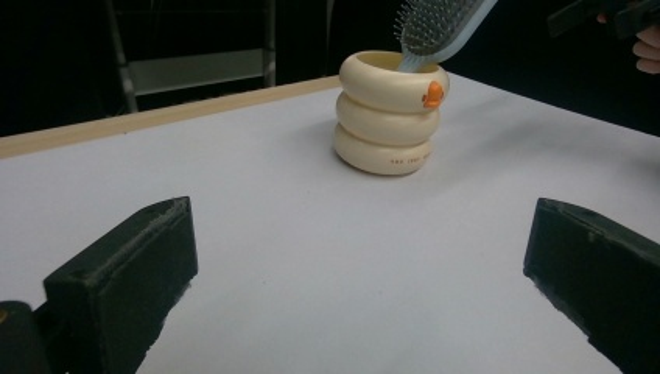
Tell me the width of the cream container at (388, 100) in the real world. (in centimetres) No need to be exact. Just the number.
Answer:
10
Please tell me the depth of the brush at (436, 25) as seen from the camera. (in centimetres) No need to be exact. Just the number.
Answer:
30
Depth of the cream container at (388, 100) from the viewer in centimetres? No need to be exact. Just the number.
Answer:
29
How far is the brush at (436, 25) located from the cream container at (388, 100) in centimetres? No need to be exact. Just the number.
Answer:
9
